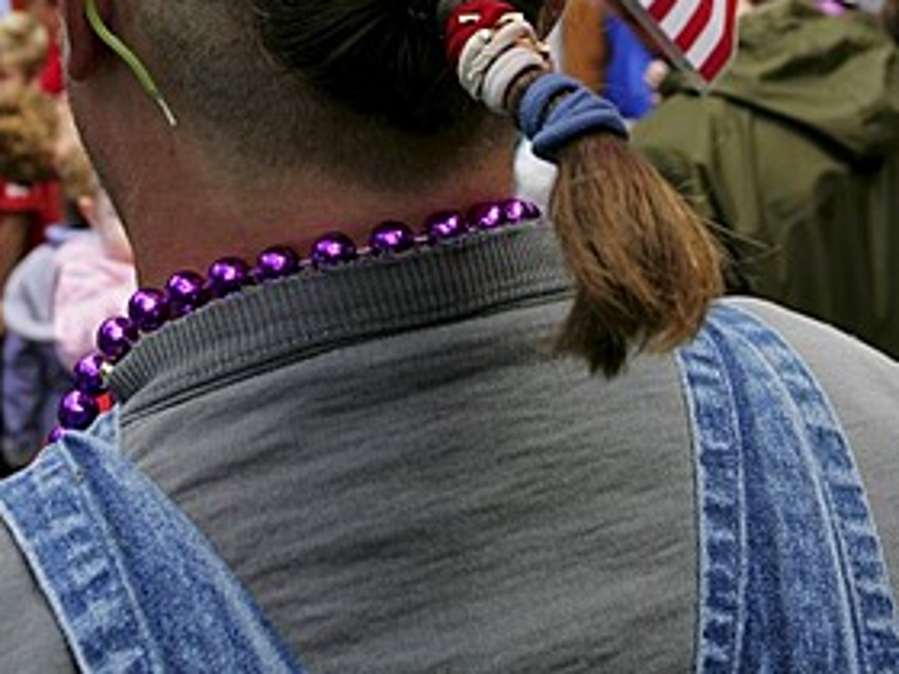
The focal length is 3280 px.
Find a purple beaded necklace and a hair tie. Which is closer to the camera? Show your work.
Purple beaded necklace: pixel (258, 274), depth ≈ 107.6 cm
Hair tie: pixel (563, 113), depth ≈ 95.8 cm
Depths: 95.8 < 107.6
Closer to the camera: hair tie
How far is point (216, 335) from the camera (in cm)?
107.3
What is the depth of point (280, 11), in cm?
105.5
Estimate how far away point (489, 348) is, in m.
1.07
